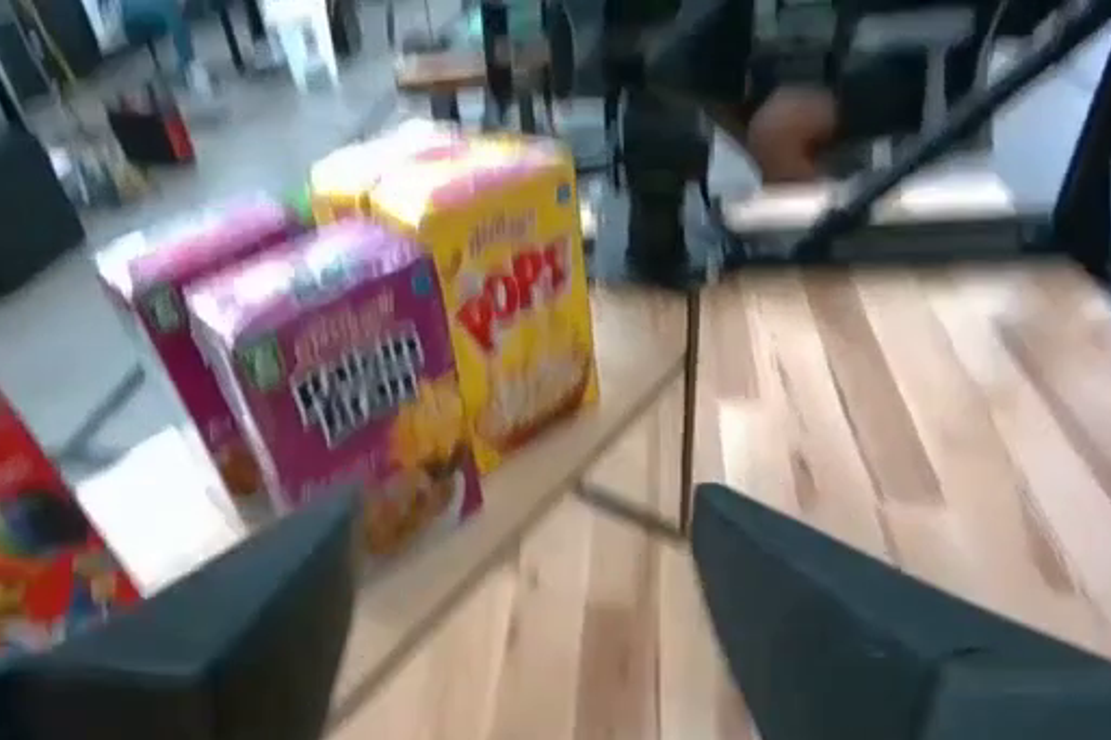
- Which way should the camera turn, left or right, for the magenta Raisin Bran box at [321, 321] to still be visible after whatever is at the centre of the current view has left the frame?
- left
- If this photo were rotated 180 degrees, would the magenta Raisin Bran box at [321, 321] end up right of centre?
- yes
